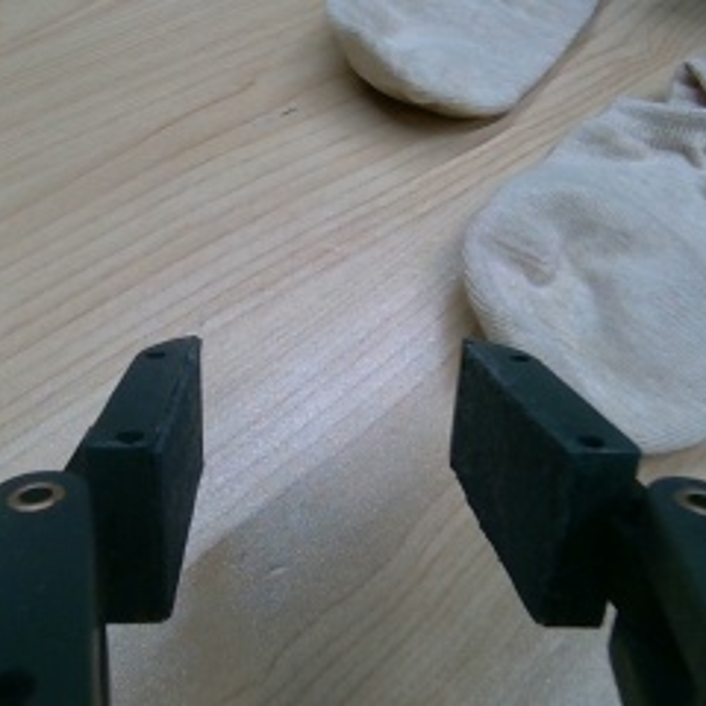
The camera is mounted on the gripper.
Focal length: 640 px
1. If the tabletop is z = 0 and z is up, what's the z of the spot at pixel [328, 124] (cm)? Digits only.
0.0
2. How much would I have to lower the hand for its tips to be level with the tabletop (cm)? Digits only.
2.2
